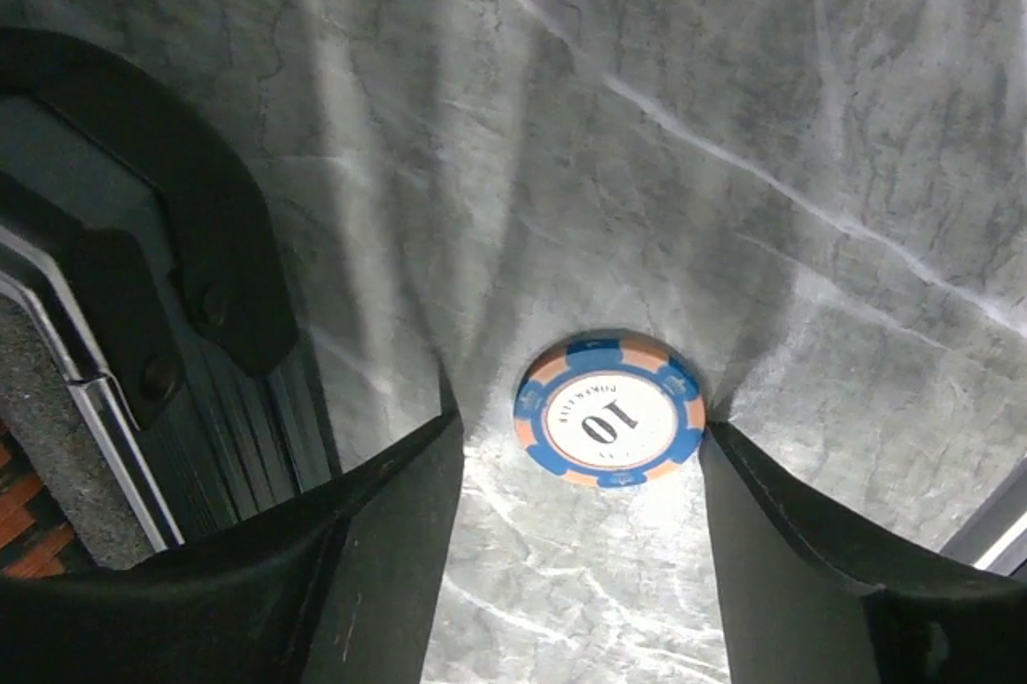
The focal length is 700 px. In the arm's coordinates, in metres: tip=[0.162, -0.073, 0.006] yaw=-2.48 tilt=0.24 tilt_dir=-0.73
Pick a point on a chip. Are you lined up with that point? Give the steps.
Chip: at (609, 408)
Spot straight below the gripper: (578, 432)
Gap right in the picture ≈ 0.007 m
Gap up in the picture ≈ 0.009 m
Picture right, in the arm's axes = (cos(yaw), sin(yaw)) = (cos(-2.48), sin(-2.48)) = (-0.789, -0.614)
Picture up, in the arm's axes = (-sin(yaw), cos(yaw)) = (0.614, -0.789)
Move = gap right × picture right + gap up × picture up = 0.007 × (-0.789, -0.614) + 0.009 × (0.614, -0.789) = (0.000, -0.011) m
Goal = tip + move = (0.162, -0.073) + (0.000, -0.011) = (0.162, -0.084) m
Distance to move = √(0.000² + (-0.011)²) = 0.011 m
Lined up (within 0.02 m)? 0.011 < 0.02, so yes
